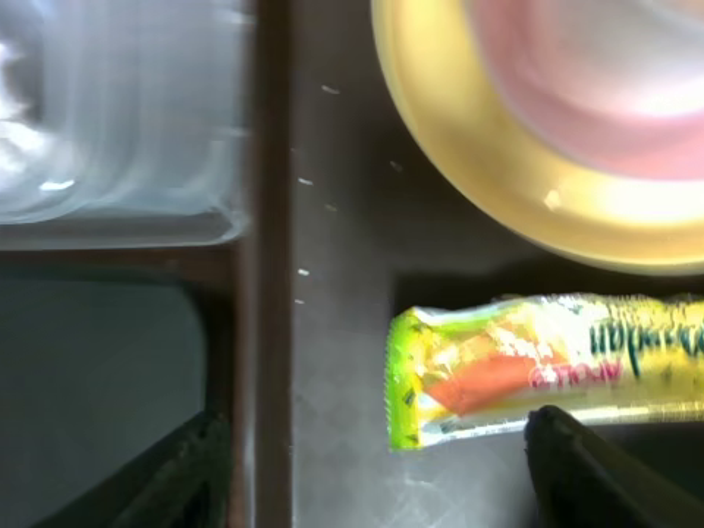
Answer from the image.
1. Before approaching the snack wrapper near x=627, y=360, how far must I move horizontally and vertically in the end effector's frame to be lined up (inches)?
right: 3.6 inches, down: 1.3 inches
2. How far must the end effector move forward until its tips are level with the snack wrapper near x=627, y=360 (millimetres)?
68 millimetres
